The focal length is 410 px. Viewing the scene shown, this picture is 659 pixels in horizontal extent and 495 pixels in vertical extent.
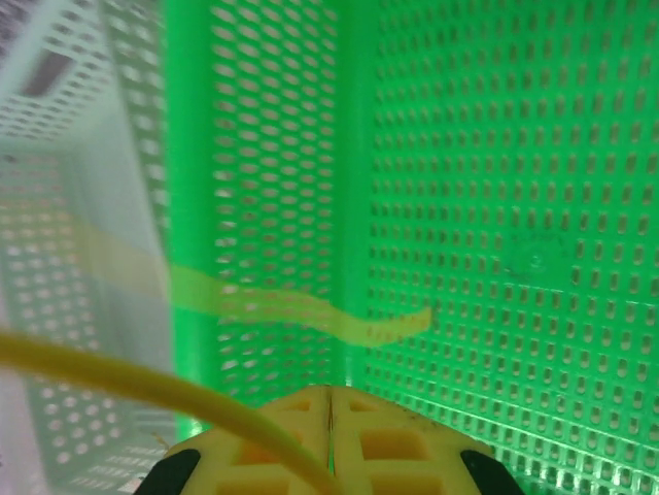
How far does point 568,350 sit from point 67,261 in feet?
1.391

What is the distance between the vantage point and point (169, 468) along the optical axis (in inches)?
2.35

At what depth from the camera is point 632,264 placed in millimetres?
158

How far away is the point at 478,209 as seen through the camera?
7.44 inches

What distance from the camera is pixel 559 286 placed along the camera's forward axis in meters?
0.174

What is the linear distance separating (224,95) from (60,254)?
0.319m

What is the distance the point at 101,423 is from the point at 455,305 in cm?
36.2

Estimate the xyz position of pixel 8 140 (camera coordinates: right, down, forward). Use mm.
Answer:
(-293, -101, 366)

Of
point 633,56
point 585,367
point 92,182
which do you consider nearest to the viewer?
point 633,56

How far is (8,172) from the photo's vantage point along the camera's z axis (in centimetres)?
37.3

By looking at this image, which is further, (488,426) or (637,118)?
(488,426)

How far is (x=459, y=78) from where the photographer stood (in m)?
0.186

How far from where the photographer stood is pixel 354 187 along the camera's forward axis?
0.218m

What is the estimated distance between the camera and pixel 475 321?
0.197 meters

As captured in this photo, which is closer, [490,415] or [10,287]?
[490,415]

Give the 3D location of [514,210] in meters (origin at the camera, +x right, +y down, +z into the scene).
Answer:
(0.083, -0.018, 0.180)

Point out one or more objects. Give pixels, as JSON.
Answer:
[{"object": "yellow cable", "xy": [113, 381]}]

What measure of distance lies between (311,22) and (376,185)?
0.085 meters
